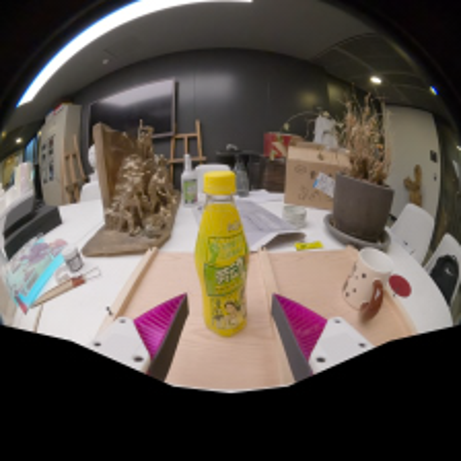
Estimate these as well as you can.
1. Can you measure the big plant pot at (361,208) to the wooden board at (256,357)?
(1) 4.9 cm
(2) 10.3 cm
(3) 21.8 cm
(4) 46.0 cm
(4)
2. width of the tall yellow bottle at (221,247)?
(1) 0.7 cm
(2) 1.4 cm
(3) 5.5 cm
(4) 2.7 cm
(3)
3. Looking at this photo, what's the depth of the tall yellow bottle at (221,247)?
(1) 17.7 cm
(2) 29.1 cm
(1)
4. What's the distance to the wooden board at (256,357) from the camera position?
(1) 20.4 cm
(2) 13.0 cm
(1)
